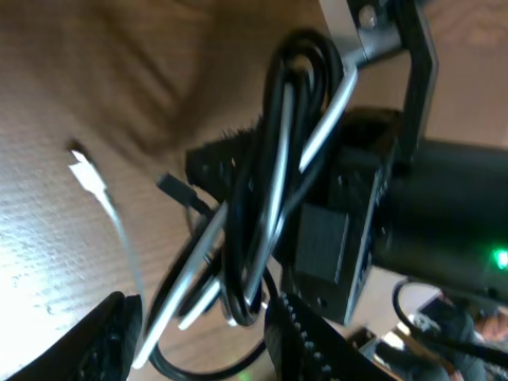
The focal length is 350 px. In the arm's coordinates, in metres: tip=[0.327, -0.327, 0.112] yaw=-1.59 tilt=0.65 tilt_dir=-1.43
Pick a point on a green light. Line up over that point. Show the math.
Green light: at (502, 254)
Spot straight below the gripper: (68, 190)
Error right in the picture ≈ 0.083 m
Error up in the picture ≈ 0.011 m, after correcting for the viewing angle (in raw pixels, the point is below the landing spot)
Picture right, in the arm's axes = (cos(yaw), sin(yaw)) = (cos(-1.59), sin(-1.59)) = (-0.019, -1.000)
Picture up, in the arm's axes = (-sin(yaw), cos(yaw)) = (1.000, -0.019)
Move = error right × picture right + error up × picture up = 0.083 × (-0.019, -1.000) + 0.011 × (1.000, -0.019) = (0.009, -0.083) m
Target = tip + move = (0.327, -0.327) + (0.009, -0.083) = (0.336, -0.410) m
Length of the move = √(0.009² + (-0.083)²) = 0.083 m
Lined up before the move (within 0.02 m)? 0.083 ≥ 0.02, so no
